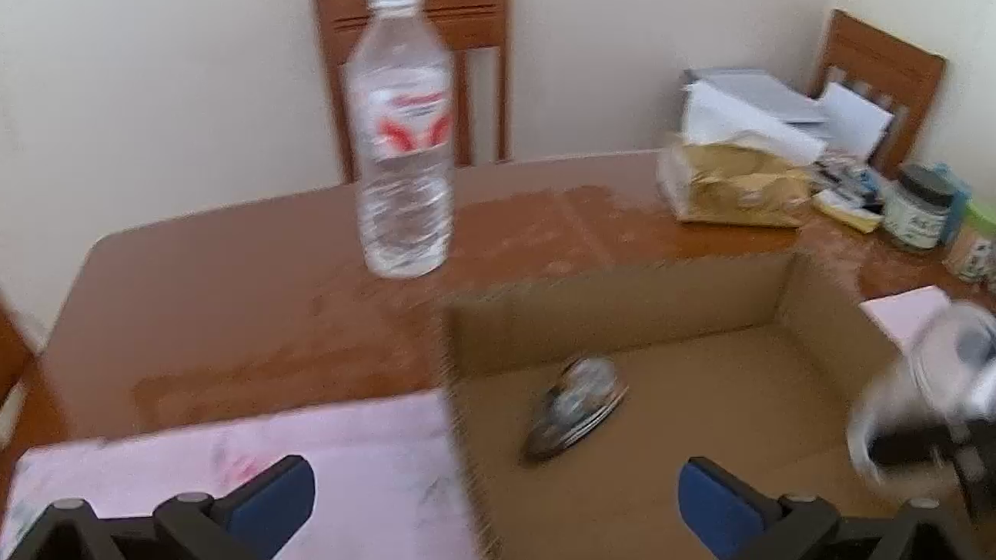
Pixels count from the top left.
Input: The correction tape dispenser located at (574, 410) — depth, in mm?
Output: 306 millimeters.
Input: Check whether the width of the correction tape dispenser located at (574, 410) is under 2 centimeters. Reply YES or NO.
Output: NO.
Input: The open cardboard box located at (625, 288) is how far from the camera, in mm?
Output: 328 millimeters.
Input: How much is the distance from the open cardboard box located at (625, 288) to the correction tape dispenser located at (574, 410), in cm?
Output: 7.8 centimeters.
